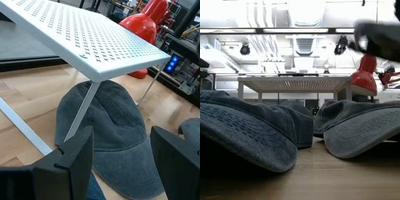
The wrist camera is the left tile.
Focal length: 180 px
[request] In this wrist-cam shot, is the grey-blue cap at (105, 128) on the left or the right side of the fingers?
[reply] Left
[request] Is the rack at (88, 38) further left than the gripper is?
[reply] Yes
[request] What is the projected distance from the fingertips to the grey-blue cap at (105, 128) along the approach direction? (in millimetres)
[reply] 141mm
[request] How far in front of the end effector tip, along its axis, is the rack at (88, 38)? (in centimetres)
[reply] 14.6cm
